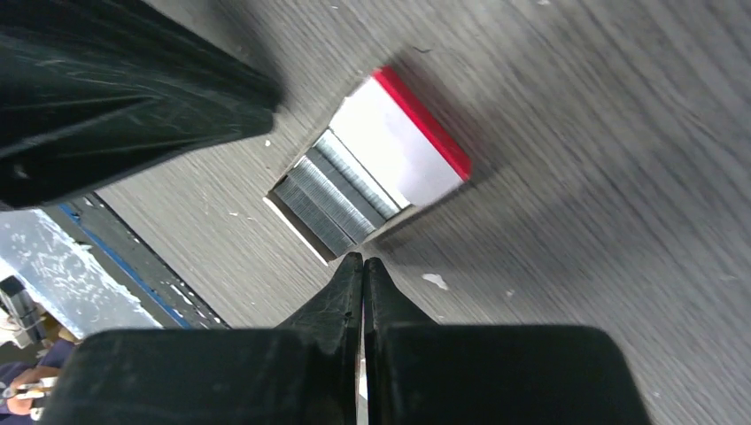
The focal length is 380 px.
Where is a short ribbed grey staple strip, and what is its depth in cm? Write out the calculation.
Pixel: (290, 194)
Opposite edges: (281, 183), (346, 250)
Size in pixels = sqrt((346 - 281)**2 + (250 - 183)**2) = 93 px
Physical size ~ 3.3 cm
Distance = focal length * physical size / size in pixels = 380 * 3.3 / 93 = 13.5 cm
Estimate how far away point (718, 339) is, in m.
0.10
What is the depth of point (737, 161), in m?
0.08
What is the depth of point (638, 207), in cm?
9.4
